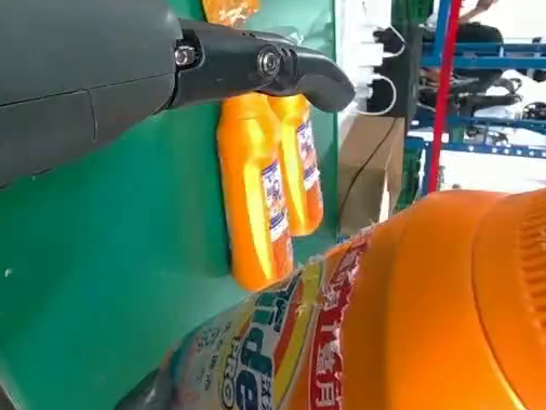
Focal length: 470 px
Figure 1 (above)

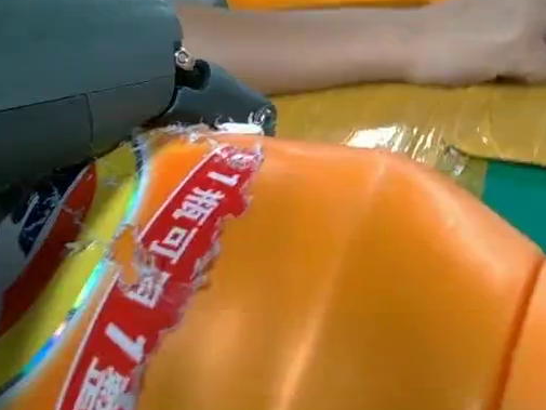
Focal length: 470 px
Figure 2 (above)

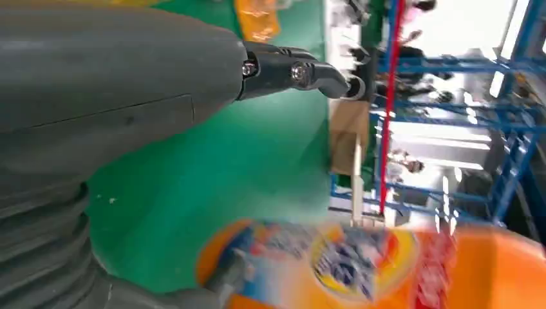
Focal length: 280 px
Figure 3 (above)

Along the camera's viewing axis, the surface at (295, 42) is 64 centimetres out.
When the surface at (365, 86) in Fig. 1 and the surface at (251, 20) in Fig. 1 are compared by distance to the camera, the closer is the surface at (251, 20) in Fig. 1.
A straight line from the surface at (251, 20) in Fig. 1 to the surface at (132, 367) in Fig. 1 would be 41 centimetres long.
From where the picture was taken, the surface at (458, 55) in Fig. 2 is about 30 centimetres away.
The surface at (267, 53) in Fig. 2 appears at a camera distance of 32 centimetres.
